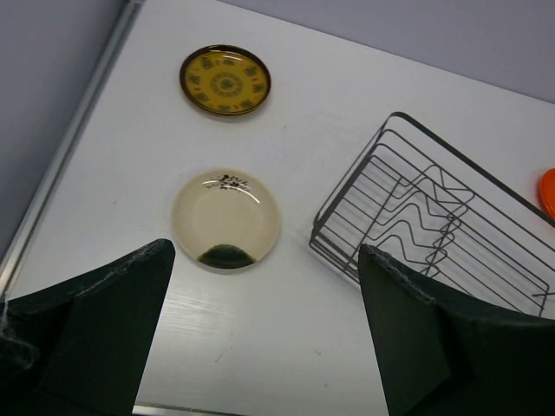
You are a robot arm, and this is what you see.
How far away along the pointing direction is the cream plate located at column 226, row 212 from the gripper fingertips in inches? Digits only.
9.1
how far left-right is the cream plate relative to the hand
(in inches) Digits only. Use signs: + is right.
-2.8
